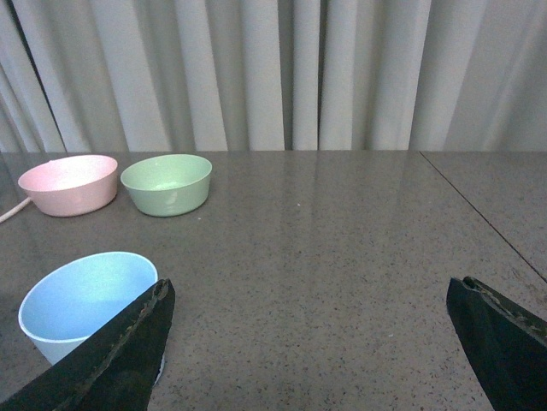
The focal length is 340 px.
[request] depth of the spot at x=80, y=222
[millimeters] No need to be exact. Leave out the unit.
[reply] 432
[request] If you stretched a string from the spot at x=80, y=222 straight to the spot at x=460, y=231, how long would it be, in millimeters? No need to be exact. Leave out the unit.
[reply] 471
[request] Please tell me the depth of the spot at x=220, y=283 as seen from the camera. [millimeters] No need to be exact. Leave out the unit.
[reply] 330
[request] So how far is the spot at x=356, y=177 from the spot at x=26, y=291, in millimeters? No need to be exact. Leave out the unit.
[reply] 448
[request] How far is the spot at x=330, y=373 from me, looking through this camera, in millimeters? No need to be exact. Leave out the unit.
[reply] 247
